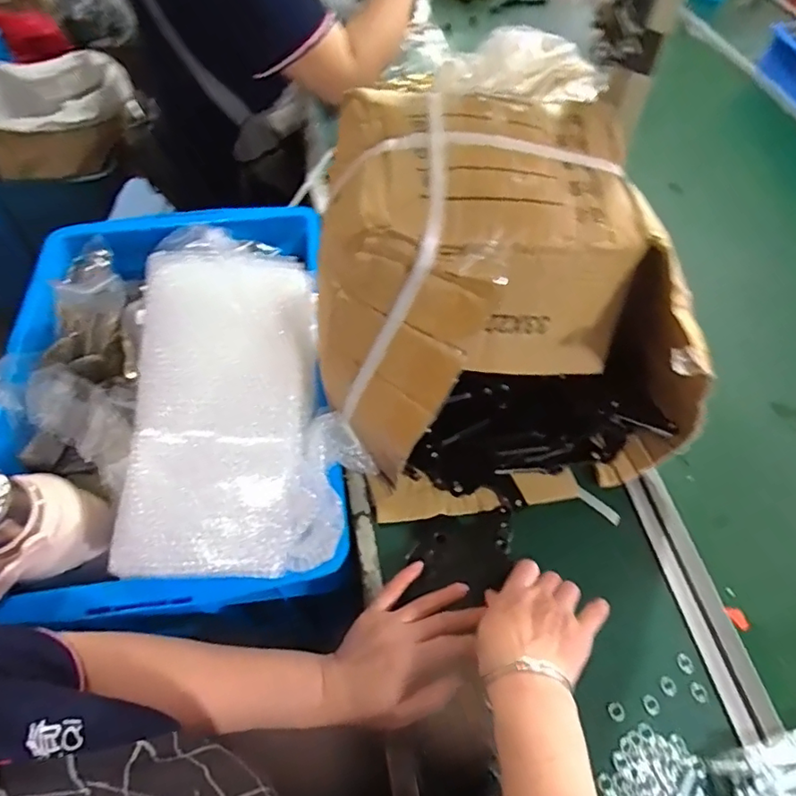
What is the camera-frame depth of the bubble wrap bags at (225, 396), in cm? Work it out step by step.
Opposite edges: (232, 254), (232, 577)
Physical span across the view ≈ 30.6 cm
Span in pixels = 577 - 254 = 323 px
Focal length ≈ 550 px
Distance = focal length · physical span / span in pixels = 550 · 30.6 / 323 = 52.1 cm
